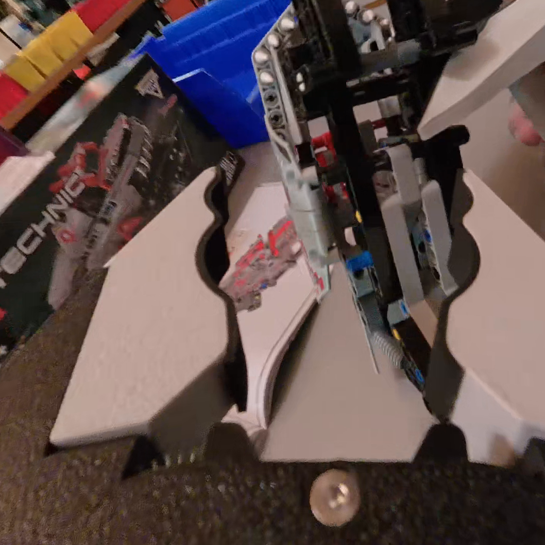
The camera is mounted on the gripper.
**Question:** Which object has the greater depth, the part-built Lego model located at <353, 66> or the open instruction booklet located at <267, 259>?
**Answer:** The open instruction booklet

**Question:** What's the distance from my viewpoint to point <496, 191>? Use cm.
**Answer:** 23.4 centimetres

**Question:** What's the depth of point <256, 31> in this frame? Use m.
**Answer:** 0.533 metres

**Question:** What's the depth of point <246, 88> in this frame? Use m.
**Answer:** 0.562 metres

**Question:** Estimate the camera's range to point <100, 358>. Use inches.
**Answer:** 3.1 inches

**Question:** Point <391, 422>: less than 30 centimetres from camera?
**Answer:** Yes

